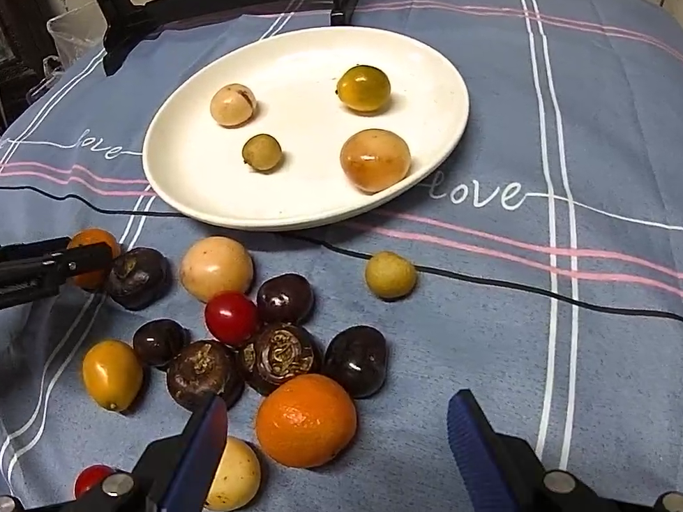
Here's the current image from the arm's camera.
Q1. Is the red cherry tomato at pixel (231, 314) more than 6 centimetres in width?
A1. no

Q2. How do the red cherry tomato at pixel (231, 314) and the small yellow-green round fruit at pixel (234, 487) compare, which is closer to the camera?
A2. the small yellow-green round fruit

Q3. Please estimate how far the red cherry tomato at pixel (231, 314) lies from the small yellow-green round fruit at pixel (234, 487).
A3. 9.3 centimetres

